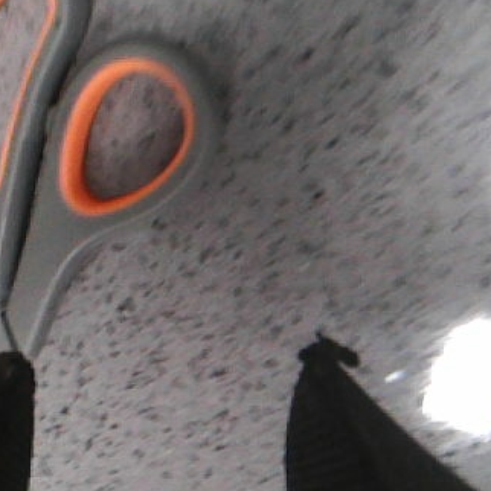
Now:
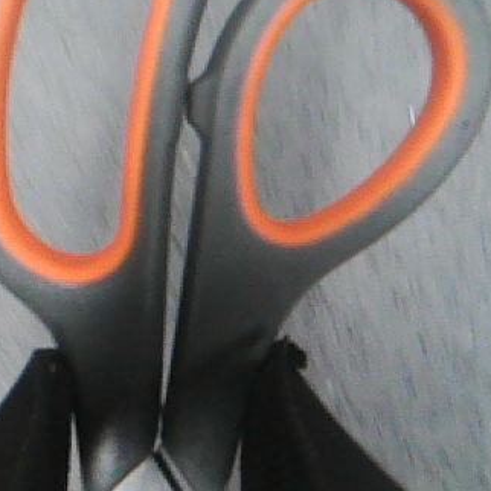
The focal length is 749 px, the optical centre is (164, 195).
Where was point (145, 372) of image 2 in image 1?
moved
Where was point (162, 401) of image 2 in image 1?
moved
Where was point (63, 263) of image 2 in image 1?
moved
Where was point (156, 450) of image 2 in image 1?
moved
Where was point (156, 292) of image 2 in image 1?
moved
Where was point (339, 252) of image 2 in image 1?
moved
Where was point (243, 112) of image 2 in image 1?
moved
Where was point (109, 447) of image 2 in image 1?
moved
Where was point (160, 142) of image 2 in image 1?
moved
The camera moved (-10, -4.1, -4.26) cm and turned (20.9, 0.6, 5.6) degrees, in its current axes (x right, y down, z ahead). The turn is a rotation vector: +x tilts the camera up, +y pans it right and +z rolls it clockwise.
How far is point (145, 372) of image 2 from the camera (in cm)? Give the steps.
In image 1: it moved, so can't triangulate
Estimated depth ≈ 11.5 cm
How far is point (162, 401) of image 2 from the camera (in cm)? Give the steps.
In image 1: it moved, so can't triangulate
Estimated depth ≈ 12.0 cm
